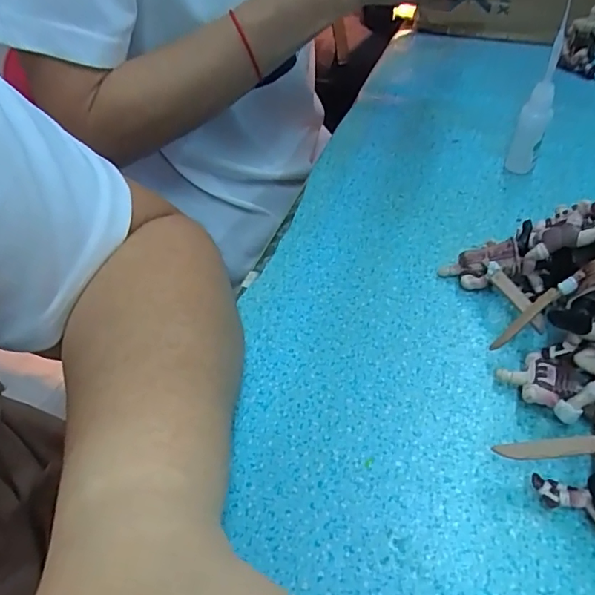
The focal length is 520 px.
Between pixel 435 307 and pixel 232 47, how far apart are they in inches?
8.92

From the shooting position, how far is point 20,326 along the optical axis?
0.233 m

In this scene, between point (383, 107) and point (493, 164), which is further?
point (383, 107)

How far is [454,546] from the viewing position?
212 millimetres

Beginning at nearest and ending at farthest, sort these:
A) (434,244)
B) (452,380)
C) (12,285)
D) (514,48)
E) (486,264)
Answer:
1. (12,285)
2. (452,380)
3. (486,264)
4. (434,244)
5. (514,48)

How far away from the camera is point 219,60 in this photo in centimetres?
36.3

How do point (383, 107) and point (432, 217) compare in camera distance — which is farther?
point (383, 107)

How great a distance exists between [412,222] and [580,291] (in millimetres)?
146

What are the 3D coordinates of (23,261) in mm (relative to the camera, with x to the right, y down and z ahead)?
(-114, -15, 220)

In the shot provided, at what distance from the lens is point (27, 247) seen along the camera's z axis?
220 millimetres

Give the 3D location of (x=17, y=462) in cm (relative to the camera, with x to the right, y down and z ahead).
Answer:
(-18.9, 11.2, 35.3)

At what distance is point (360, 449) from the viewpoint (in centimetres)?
24.7

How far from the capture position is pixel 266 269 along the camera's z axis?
0.347 meters

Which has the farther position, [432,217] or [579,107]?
[579,107]

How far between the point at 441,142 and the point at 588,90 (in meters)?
0.182

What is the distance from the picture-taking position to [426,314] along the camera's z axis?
308mm

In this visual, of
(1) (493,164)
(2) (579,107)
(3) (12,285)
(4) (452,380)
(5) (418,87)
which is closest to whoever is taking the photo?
(3) (12,285)

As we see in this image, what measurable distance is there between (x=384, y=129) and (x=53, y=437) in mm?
385

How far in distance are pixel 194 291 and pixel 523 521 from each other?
17.6 centimetres

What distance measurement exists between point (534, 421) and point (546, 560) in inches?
2.64

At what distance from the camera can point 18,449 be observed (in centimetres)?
36.1

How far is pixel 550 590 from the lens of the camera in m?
0.198

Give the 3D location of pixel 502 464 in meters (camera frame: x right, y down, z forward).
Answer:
(0.095, 0.078, 0.236)
